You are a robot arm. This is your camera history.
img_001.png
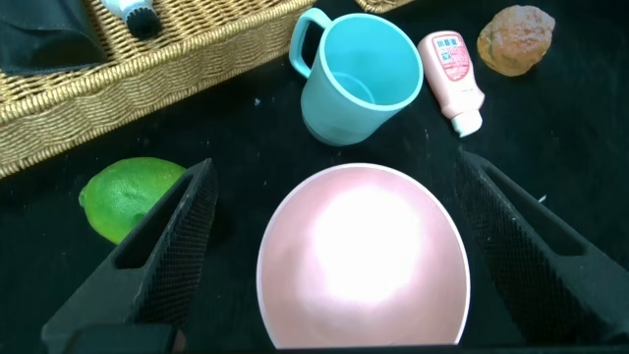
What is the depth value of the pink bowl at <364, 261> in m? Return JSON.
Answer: {"value_m": 0.273}
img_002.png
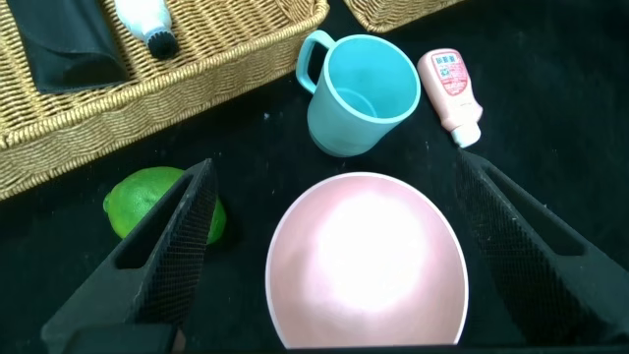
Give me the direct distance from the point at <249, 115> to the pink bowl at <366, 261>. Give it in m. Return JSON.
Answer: {"value_m": 0.179}
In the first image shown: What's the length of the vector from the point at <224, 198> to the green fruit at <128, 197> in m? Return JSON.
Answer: {"value_m": 0.084}
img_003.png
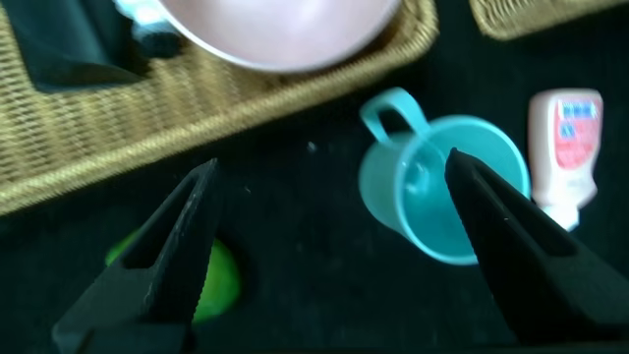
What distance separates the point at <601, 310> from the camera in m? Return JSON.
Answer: {"value_m": 0.063}
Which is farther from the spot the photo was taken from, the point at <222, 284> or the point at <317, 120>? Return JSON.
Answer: {"value": "point at <317, 120>"}
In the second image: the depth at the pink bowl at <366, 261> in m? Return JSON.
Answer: {"value_m": 0.285}
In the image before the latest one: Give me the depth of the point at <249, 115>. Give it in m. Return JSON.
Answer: {"value_m": 0.317}
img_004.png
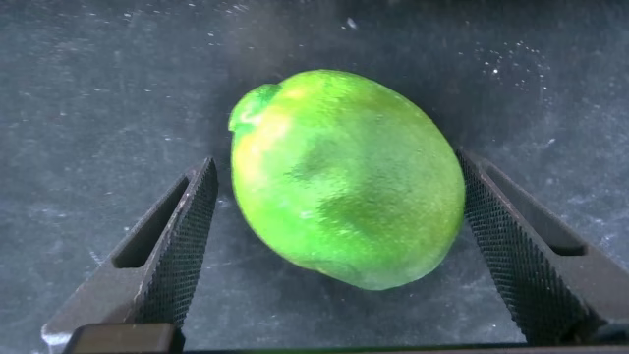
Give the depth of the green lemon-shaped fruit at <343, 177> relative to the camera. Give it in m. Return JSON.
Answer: {"value_m": 0.075}
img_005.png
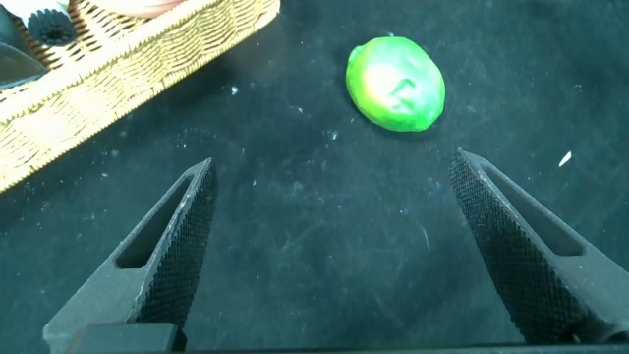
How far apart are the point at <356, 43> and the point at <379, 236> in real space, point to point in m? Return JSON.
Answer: {"value_m": 0.175}
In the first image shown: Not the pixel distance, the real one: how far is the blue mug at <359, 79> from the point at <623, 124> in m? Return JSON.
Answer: {"value_m": 0.383}
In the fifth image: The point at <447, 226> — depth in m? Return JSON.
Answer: {"value_m": 0.273}
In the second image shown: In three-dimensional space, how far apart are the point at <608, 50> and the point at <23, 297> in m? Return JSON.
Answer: {"value_m": 0.762}
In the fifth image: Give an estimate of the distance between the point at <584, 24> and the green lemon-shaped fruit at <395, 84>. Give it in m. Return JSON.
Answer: {"value_m": 0.292}
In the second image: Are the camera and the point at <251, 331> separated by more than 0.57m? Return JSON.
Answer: {"value": false}
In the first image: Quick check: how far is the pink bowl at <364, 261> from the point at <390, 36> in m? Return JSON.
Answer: {"value_m": 0.184}
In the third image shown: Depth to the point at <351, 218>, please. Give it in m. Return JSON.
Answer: {"value_m": 0.262}
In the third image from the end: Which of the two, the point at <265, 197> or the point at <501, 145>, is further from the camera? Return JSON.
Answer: {"value": "point at <265, 197>"}
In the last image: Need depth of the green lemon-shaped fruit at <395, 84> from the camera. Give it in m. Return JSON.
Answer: {"value_m": 0.230}
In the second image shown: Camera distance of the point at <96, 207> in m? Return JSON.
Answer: {"value_m": 0.260}
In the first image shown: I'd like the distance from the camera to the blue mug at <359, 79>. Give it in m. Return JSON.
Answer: {"value_m": 0.298}
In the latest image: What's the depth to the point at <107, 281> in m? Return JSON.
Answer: {"value_m": 0.071}
